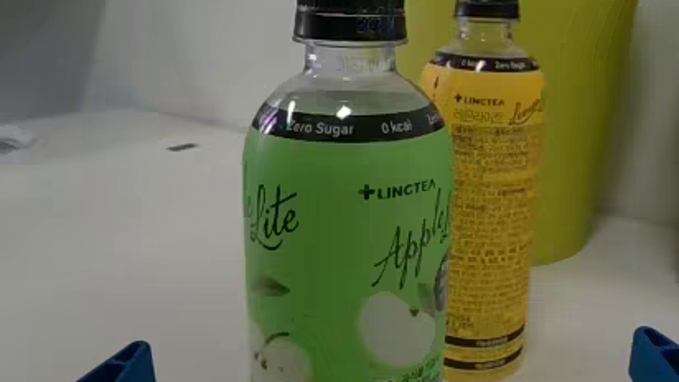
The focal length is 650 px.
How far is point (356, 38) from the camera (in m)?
0.175
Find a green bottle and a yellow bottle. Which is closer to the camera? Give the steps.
Green bottle: at (346, 297), depth ≈ 17.6 cm
Yellow bottle: at (485, 206), depth ≈ 31.0 cm
Compare the depths: 17.6 < 31.0
Closer to the camera: green bottle
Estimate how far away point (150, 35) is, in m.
0.930
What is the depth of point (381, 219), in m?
0.172
